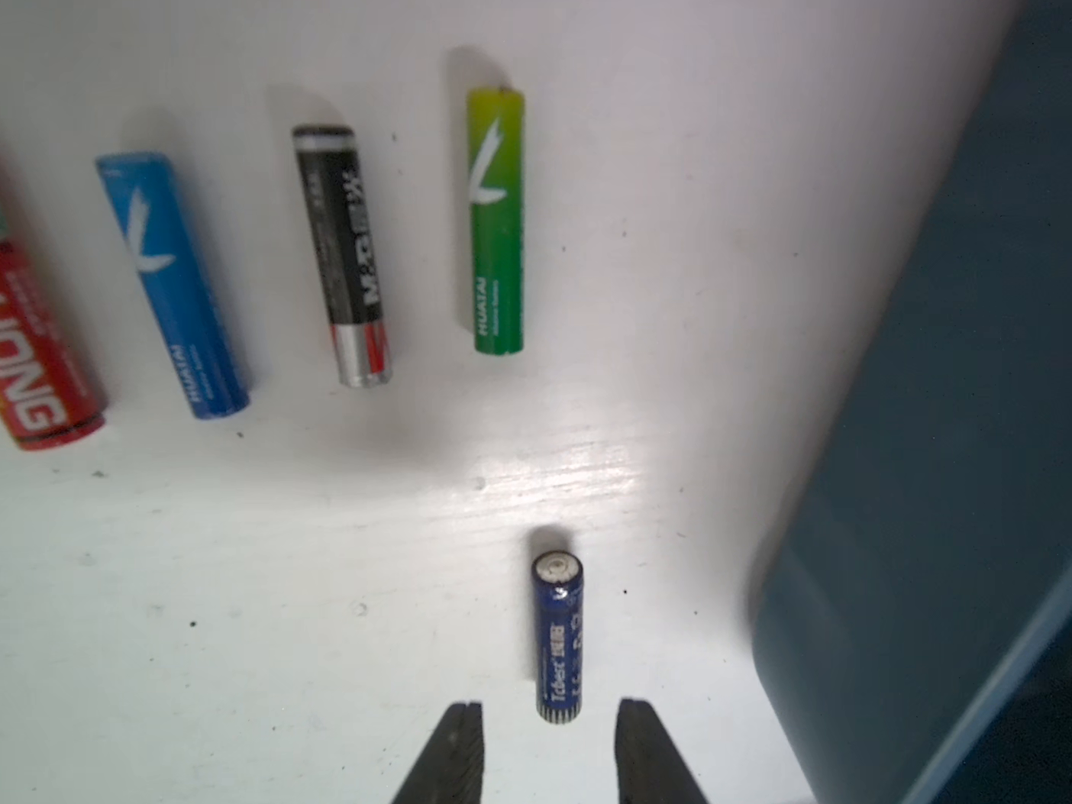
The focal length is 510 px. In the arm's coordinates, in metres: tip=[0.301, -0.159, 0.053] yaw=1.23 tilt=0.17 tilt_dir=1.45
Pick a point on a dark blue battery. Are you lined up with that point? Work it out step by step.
Dark blue battery: pixel (559, 567)
Spot straight below the gripper: (533, 590)
Gap right in the picture ≈ 0.007 m
Gap up in the picture ≈ 0.005 m
Picture right, in the arm's axes = (cos(yaw), sin(yaw)) = (cos(1.23), sin(1.23)) = (0.334, 0.942)
Picture up, in the arm's axes = (-sin(yaw), cos(yaw)) = (-0.942, 0.334)
Move = gap right · picture right + gap up · picture up = 0.007 · (0.334, 0.942) + 0.005 · (-0.942, 0.334) = (-0.002, 0.008) m
Goal = tip + move = (0.301, -0.159) + (-0.002, 0.008) = (0.299, -0.151) m
Length of the move = √((-0.002)² + 0.008²) = 0.008 m
Lined up (within 0.02 m)? 0.008 < 0.02, so yes
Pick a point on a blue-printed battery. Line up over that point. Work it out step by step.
Blue-printed battery: pixel (137, 176)
Spot straight below the gripper: (533, 590)
Gap right in the picture ≈ -0.061 m
Gap up in the picture ≈ 0.088 m
Picture right, in the arm's axes = (cos(yaw), sin(yaw)) = (cos(1.23), sin(1.23)) = (0.334, 0.942)
Picture up, in the arm's axes = (-sin(yaw), cos(yaw)) = (-0.942, 0.334)
Move = gap right · picture right + gap up · picture up = -0.061 · (0.334, 0.942) + 0.088 · (-0.942, 0.334) = (-0.103, -0.028) m
Goal = tip + move = (0.301, -0.159) + (-0.103, -0.028) = (0.198, -0.187) m
Length of the move = √((-0.103)² + (-0.028)²) = 0.107 m
Lined up before the move (within 0.02 m)? 0.107 ≥ 0.02, so no
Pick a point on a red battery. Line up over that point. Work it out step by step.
Red battery: pixel (20, 367)
Spot straight below the gripper: (533, 590)
Gap right in the picture ≈ -0.087 m
Gap up in the picture ≈ 0.060 m
Picture right, in the arm's axes = (cos(yaw), sin(yaw)) = (cos(1.23), sin(1.23)) = (0.334, 0.942)
Picture up, in the arm's axes = (-sin(yaw), cos(yaw)) = (-0.942, 0.334)
Move = gap right · picture right + gap up · picture up = -0.087 · (0.334, 0.942) + 0.060 · (-0.942, 0.334) = (-0.086, -0.062) m
Goal = tip + move = (0.301, -0.159) + (-0.086, -0.062) = (0.215, -0.221) m
Length of the move = √((-0.086)² + (-0.062)²) = 0.106 m
Lined up before the move (within 0.02 m)? 0.106 ≥ 0.02, so no
